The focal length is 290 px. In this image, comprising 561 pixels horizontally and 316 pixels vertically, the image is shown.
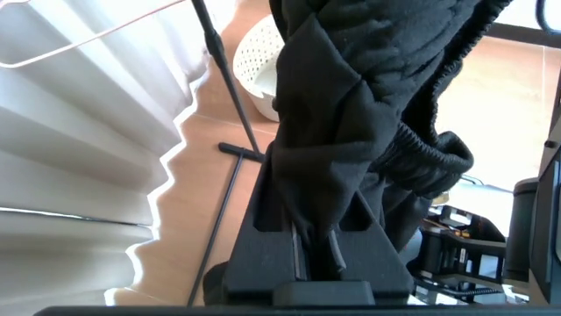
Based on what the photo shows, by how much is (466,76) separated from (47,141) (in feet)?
5.66

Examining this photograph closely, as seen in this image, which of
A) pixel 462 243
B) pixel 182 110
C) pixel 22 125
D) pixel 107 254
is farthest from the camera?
pixel 182 110

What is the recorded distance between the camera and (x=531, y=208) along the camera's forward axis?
1.429 ft

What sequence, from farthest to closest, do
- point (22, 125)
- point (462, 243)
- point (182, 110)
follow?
point (182, 110), point (462, 243), point (22, 125)

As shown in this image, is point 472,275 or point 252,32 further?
point 252,32

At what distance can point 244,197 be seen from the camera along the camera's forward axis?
130.7 centimetres

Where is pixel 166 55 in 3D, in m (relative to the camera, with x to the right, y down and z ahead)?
(-0.457, -0.426, 1.184)

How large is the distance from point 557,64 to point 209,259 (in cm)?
187.8

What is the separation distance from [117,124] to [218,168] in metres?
0.48

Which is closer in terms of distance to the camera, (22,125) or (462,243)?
(22,125)

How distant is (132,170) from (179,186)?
0.832 feet

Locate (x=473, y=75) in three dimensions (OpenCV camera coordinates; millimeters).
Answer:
(976, -406, 1395)

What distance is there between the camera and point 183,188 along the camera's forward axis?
1.36 metres

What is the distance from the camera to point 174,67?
4.145ft

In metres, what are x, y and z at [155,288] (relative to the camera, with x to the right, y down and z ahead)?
(-0.525, 0.565, 1.230)

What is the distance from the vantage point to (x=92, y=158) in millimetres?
951

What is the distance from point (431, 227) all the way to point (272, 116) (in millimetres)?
794

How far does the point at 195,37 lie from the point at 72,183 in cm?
82.6

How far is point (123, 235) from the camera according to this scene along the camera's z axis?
3.749ft

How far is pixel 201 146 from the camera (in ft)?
4.67

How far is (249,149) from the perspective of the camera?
1.38m

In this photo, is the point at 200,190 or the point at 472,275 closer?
the point at 472,275

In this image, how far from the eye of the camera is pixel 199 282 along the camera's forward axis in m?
1.20
